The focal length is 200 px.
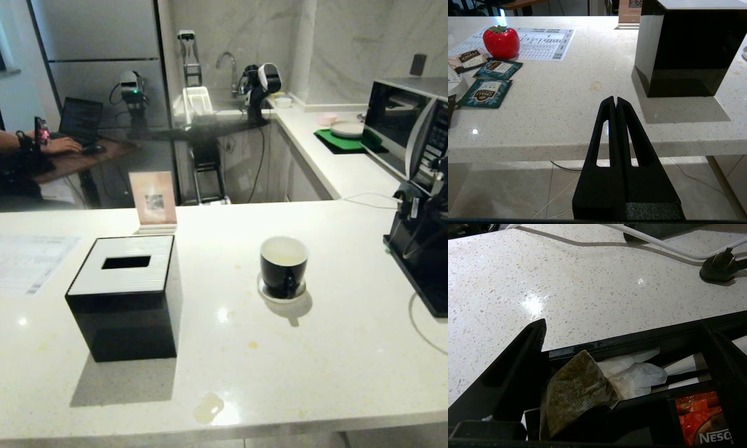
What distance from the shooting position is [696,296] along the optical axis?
0.23m

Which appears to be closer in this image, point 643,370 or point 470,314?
point 643,370

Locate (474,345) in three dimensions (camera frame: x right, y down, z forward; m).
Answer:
(-0.129, 0.011, 0.216)

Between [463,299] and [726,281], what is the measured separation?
1.046 ft

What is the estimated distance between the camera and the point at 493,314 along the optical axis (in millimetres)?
230

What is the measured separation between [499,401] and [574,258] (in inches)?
8.72

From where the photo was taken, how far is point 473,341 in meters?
0.22

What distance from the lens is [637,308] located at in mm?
229

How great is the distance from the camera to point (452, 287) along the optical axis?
246 millimetres

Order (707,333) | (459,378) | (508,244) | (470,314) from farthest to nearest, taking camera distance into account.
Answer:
(508,244) > (470,314) > (459,378) > (707,333)

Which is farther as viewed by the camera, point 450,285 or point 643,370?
point 450,285

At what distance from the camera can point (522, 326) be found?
0.22 m

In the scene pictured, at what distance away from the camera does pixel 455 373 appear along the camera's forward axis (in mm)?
206

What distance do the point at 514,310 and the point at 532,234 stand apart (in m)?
0.12

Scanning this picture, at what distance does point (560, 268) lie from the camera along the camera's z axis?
0.822 feet

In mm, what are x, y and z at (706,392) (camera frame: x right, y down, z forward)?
(63, 33, 113)

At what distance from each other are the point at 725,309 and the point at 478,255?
31.5 cm

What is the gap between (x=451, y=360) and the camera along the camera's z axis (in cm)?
21.1

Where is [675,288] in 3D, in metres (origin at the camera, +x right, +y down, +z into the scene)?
(0.095, -0.058, 0.239)

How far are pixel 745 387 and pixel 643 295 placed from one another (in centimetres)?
17.5

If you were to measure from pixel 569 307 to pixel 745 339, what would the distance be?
16.9 centimetres

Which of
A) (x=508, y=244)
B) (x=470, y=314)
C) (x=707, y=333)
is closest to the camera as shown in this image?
(x=707, y=333)
